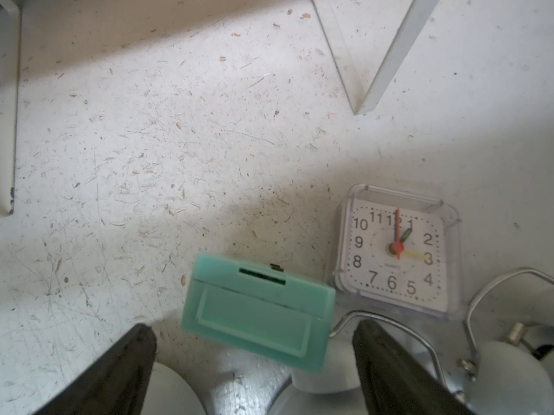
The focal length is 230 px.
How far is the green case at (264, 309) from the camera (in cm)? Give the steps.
True size ≈ 6.2 cm
Endpoints: (189, 284), (329, 331)
Size in pixels = √((329 − 189)² + (331 − 284)²) = 148 px
Distance from the camera = focal length × true size / size in pixels = 230 × 6.2 / 148 = 9.6 cm
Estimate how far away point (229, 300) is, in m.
0.10
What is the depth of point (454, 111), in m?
0.17
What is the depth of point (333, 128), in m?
0.18
